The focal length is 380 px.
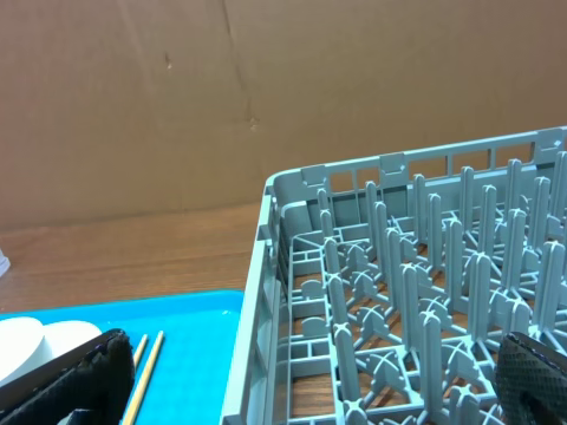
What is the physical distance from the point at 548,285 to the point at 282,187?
286 mm

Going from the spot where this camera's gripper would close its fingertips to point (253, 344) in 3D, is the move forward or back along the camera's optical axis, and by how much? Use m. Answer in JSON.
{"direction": "forward", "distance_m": 0.128}

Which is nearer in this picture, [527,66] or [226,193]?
[527,66]

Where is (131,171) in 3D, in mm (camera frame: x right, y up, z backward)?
(-255, 69, -668)

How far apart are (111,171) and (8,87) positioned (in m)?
0.192

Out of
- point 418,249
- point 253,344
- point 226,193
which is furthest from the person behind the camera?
point 226,193

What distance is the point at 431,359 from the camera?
22.5 cm

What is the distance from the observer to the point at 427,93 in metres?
0.547

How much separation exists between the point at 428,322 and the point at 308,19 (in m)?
0.458

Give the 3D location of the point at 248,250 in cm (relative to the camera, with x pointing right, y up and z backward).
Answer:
(-4.5, -5.1, -51.9)

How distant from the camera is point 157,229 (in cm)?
63.5

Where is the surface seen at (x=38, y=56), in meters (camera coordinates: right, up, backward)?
(-0.367, 0.235, -0.601)

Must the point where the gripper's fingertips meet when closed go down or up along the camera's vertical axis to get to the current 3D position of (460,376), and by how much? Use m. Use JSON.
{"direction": "down", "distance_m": 0.085}

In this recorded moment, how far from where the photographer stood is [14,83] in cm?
62.5

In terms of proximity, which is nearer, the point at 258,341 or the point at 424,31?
the point at 258,341

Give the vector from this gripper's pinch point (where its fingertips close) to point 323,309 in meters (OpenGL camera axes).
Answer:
(0.032, -0.060, -0.275)

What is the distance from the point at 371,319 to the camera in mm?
314

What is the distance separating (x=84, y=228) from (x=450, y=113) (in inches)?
25.19

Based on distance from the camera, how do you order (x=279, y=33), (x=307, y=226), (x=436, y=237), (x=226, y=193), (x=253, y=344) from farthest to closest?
1. (x=226, y=193)
2. (x=279, y=33)
3. (x=307, y=226)
4. (x=436, y=237)
5. (x=253, y=344)

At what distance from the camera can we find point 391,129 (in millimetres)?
577

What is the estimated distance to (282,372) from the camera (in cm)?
29.0

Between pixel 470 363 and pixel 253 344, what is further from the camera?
pixel 470 363

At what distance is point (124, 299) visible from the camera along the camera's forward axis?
47.0 cm

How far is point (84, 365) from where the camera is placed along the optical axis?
0.079 m

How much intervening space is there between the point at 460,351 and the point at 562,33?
1.591 feet

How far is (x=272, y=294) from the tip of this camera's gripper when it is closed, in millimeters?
216
